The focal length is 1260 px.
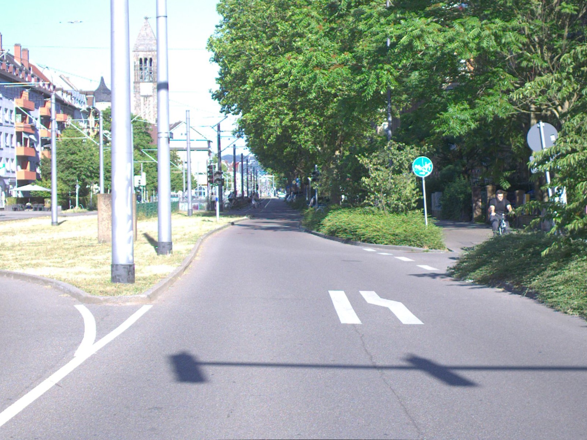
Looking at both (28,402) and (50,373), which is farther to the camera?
(50,373)

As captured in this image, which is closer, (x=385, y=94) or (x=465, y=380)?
(x=465, y=380)

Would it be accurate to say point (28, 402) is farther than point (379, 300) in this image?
No

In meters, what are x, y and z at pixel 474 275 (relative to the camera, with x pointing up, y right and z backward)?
(-1.05, 3.44, -23.85)

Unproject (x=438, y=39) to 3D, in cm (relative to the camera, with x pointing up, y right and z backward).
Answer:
(519, 421, -3637)

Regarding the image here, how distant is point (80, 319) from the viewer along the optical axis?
15530 millimetres

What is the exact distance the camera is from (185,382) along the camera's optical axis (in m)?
10.6

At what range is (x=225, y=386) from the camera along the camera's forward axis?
10.3 meters

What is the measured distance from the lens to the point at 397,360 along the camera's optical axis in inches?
485

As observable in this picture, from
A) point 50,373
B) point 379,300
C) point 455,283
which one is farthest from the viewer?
point 455,283

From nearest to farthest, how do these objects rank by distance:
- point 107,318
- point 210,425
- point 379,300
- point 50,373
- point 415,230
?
point 210,425, point 50,373, point 107,318, point 379,300, point 415,230

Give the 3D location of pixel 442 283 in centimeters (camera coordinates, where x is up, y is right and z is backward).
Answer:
(-112, 264, -2229)

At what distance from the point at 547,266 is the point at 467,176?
44783 mm

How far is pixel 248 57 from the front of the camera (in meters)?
72.8

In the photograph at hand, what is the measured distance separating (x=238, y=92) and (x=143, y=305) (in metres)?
57.1

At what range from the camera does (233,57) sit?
253 ft

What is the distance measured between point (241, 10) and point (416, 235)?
4240 centimetres

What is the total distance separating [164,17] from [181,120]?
97.4 inches

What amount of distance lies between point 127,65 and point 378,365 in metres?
9.74

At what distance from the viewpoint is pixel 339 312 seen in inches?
659

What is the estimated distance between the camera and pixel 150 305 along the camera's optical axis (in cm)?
1729

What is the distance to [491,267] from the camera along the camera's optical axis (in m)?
23.3

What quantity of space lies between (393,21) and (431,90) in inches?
123
